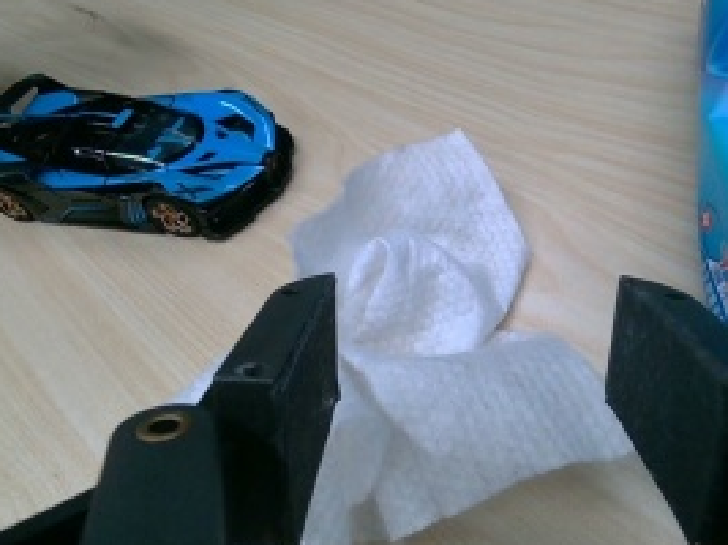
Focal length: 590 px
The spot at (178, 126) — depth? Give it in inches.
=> roughly 10.2 inches
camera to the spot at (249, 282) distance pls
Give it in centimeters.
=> roughly 22.1 centimeters
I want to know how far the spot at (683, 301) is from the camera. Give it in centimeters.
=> roughly 8.5 centimeters
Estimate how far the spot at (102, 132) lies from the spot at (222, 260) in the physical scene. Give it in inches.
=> roughly 3.4 inches
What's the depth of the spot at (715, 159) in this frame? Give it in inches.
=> roughly 5.6 inches
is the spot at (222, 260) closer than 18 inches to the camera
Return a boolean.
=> true
